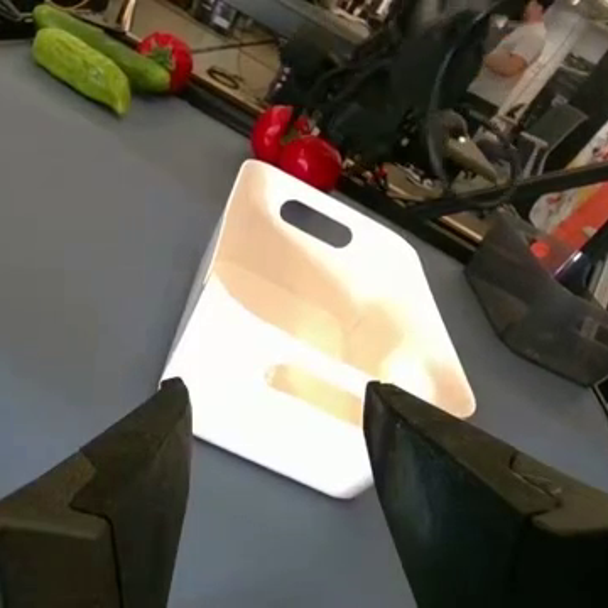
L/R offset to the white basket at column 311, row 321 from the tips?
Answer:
2 inches right.
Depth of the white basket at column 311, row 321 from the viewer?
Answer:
Roughly 16 inches.
